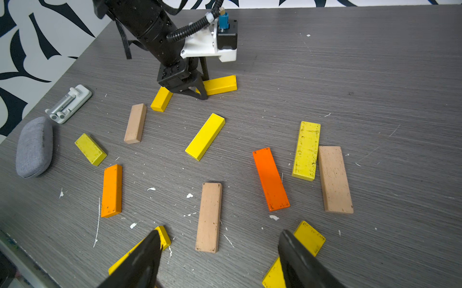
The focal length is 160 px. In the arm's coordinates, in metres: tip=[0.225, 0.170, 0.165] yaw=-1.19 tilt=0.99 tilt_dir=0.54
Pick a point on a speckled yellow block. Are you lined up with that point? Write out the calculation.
Speckled yellow block: pixel (304, 170)
Where the gripper would land, going straight down: (250, 239)
Offset right in the picture ≈ 0.086 m
Offset up in the picture ≈ 0.083 m
Picture right, in the arm's axes = (cos(yaw), sin(yaw)) = (cos(-1.19), sin(-1.19)) = (0.372, -0.928)
Picture up, in the arm's axes = (-sin(yaw), cos(yaw)) = (0.928, 0.372)
Move = offset right × picture right + offset up × picture up = 0.086 × (0.372, -0.928) + 0.083 × (0.928, 0.372) = (0.109, -0.049) m
New position = tip + move = (0.225, 0.170) + (0.109, -0.049) = (0.334, 0.121) m
Distance to move = √(0.109² + (-0.049)²) = 0.120 m
Lined up (within 0.02 m)? 0.120 ≥ 0.02, so no
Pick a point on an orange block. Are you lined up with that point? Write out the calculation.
Orange block: pixel (270, 178)
Where the gripper would land, going straight down: (250, 239)
Offset right in the picture ≈ 0.036 m
Offset up in the picture ≈ 0.075 m
Picture right, in the arm's axes = (cos(yaw), sin(yaw)) = (cos(-1.19), sin(-1.19)) = (0.372, -0.928)
Picture up, in the arm's axes = (-sin(yaw), cos(yaw)) = (0.928, 0.372)
Move = offset right × picture right + offset up × picture up = 0.036 × (0.372, -0.928) + 0.075 × (0.928, 0.372) = (0.083, -0.006) m
New position = tip + move = (0.225, 0.170) + (0.083, -0.006) = (0.308, 0.164) m
Distance to move = √(0.083² + (-0.006)²) = 0.083 m
Lined up (within 0.02 m)? 0.083 ≥ 0.02, so no
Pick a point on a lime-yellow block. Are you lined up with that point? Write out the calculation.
Lime-yellow block: pixel (209, 131)
Where the gripper would land, going straight down: (250, 239)
Offset right in the picture ≈ -0.061 m
Offset up in the picture ≈ 0.165 m
Picture right, in the arm's axes = (cos(yaw), sin(yaw)) = (cos(-1.19), sin(-1.19)) = (0.372, -0.928)
Picture up, in the arm's axes = (-sin(yaw), cos(yaw)) = (0.928, 0.372)
Move = offset right × picture right + offset up × picture up = -0.061 × (0.372, -0.928) + 0.165 × (0.928, 0.372) = (0.130, 0.118) m
New position = tip + move = (0.225, 0.170) + (0.130, 0.118) = (0.355, 0.288) m
Distance to move = √(0.130² + 0.118²) = 0.176 m
Lined up (within 0.02 m)? 0.176 ≥ 0.02, so no
